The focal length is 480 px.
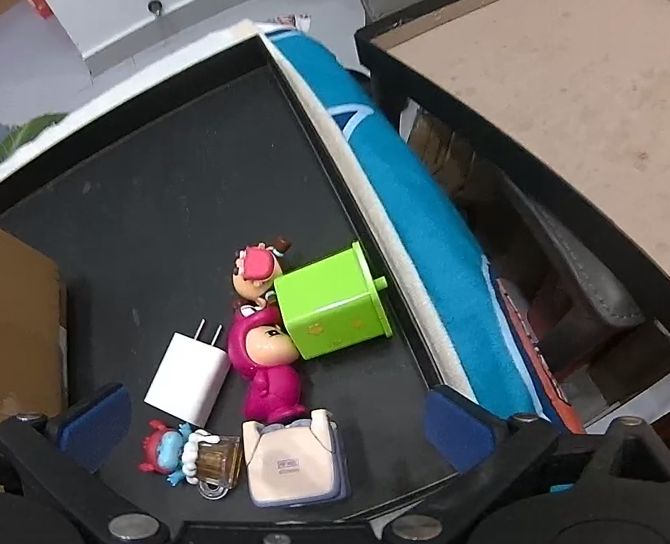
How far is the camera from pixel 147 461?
0.261m

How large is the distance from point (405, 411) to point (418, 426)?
0.011 metres

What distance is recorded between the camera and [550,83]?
364 mm

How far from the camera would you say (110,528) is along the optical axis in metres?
0.051

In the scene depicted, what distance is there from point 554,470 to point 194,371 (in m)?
0.222

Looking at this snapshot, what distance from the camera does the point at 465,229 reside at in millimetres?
310

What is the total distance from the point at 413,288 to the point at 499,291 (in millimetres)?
59

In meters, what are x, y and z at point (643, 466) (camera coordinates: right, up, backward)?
(0.061, -0.037, -0.074)

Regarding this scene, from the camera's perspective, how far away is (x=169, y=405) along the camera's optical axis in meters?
0.256

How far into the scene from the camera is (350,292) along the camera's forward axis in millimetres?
236

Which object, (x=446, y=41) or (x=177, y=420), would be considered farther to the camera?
(x=446, y=41)

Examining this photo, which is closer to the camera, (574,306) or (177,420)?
(177,420)

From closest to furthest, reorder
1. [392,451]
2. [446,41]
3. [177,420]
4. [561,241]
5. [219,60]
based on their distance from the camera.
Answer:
[392,451]
[177,420]
[561,241]
[219,60]
[446,41]

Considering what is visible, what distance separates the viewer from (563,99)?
35.1 cm

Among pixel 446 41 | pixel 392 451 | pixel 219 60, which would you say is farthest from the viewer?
pixel 446 41

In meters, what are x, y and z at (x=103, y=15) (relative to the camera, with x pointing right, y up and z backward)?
(-0.656, 0.760, -1.144)

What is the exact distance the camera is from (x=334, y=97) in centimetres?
35.9

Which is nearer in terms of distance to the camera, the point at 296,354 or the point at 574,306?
the point at 296,354

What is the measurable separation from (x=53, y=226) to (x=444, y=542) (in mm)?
410

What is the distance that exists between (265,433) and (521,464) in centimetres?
16.8

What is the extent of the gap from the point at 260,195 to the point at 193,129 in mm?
97

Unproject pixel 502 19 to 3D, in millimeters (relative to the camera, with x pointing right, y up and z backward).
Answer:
(177, 254, -420)

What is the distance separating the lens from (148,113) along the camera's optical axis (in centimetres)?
37.6
